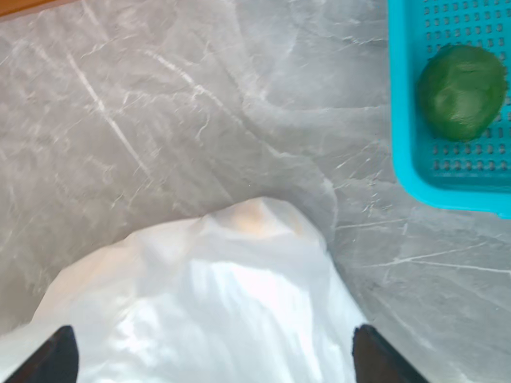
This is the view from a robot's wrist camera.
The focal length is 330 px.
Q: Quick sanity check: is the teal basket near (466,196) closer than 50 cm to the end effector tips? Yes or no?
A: Yes.
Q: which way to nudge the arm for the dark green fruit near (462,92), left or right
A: Right.
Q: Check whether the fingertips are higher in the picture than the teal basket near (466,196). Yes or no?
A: No.
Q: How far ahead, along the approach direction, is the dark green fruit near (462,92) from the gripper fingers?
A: 21.2 cm.
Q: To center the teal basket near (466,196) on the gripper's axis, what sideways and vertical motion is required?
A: Right: 17.9 cm; down: 4.0 cm.
